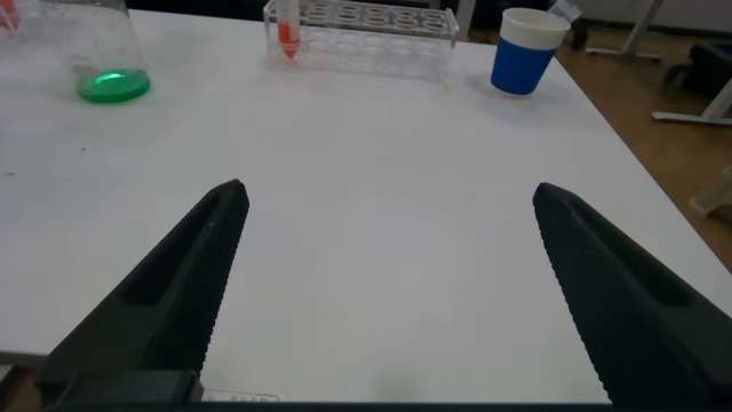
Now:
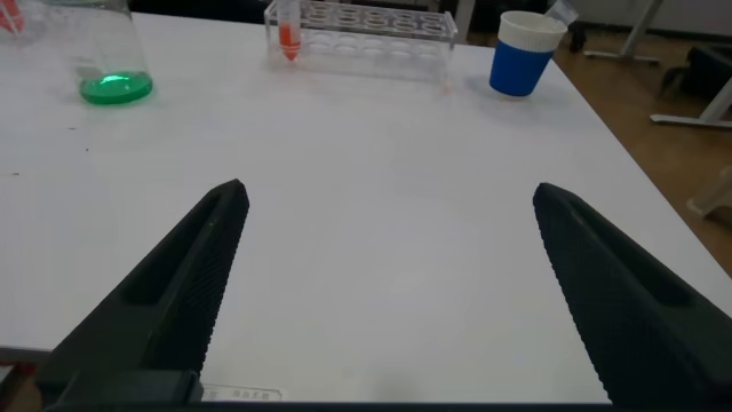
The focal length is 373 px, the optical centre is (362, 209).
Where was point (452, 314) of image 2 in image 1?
[453, 316]
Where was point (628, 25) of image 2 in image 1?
[630, 22]
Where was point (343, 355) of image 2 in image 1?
[342, 358]
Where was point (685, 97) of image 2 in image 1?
[687, 95]
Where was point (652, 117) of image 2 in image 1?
[654, 114]
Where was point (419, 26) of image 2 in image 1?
[420, 24]
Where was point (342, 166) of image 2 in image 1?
[342, 165]
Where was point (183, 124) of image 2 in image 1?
[181, 122]
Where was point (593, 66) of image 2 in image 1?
[594, 64]
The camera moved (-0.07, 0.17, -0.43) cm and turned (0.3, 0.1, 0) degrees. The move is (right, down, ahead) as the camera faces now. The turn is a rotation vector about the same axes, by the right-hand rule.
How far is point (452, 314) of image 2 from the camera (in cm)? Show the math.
In image 1: (453, 316)
Lens distortion: small
Without the rotation = (453, 316) rotated by (-0.3, -0.1, 0) degrees = (452, 318)
Disparity in y = 318 - 314 = 4 px, too small to triangulate
Depth: about 25.3 cm
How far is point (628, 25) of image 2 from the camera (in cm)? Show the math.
In image 1: (630, 22)
Lens distortion: small
Without the rotation = (630, 22) rotated by (-0.3, -0.1, 0) degrees = (628, 25)
Disparity in x = 628 - 628 = 0 px, too small to triangulate
Depth: about 309.9 cm
